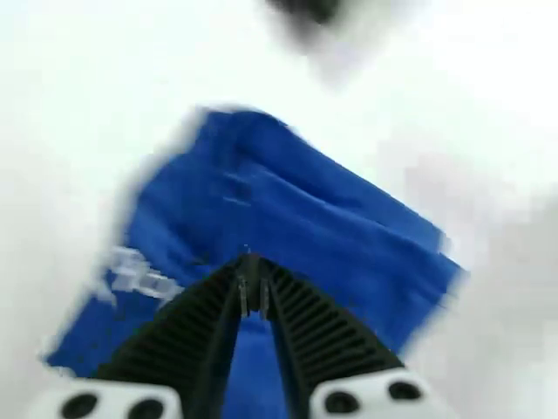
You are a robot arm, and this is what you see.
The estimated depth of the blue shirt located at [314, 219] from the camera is 195 millimeters.
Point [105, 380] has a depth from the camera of 79 millimeters.
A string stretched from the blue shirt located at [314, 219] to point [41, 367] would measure 178 millimeters.
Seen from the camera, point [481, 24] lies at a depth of 193 millimeters.
